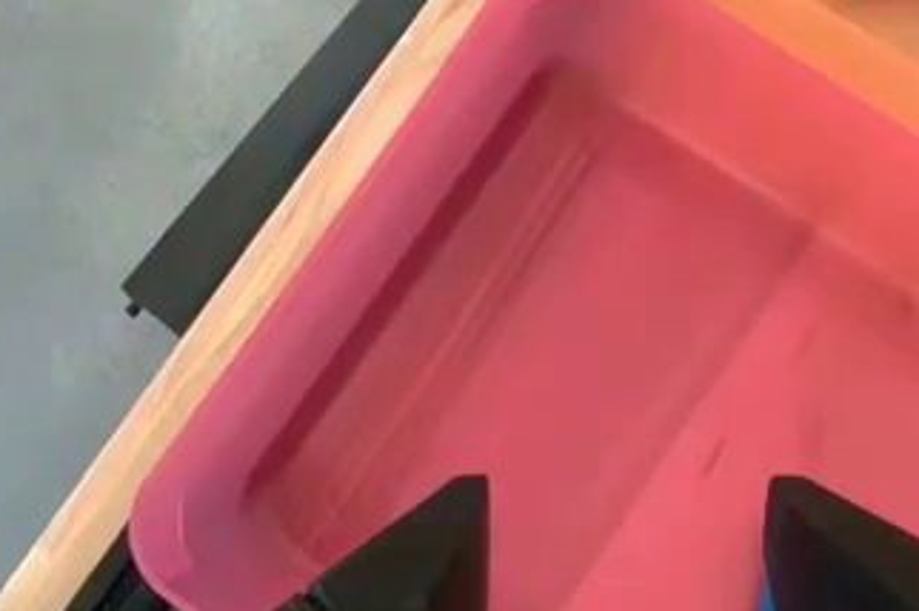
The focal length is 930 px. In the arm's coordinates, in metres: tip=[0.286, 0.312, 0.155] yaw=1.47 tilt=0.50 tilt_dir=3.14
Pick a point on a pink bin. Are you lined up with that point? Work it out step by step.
Pink bin: pixel (657, 292)
Spot straight below the gripper: (626, 509)
Offset right in the image ≈ 0.010 m
Offset up in the image ≈ 0.064 m
Image right, in the arm's axes = (cos(yaw), sin(yaw)) = (cos(1.47), sin(1.47)) = (0.101, 0.995)
Image up, in the arm's axes = (-sin(yaw), cos(yaw)) = (-0.995, 0.101)
Move = offset right × image right + offset up × image up = 0.010 × (0.101, 0.995) + 0.064 × (-0.995, 0.101) = (-0.063, 0.016) m
New position = tip + move = (0.286, 0.312) + (-0.063, 0.016) = (0.223, 0.328) m
Length of the move = √((-0.063)² + 0.016²) = 0.065 m
Lined up (within 0.02 m)? 0.065 ≥ 0.02, so no
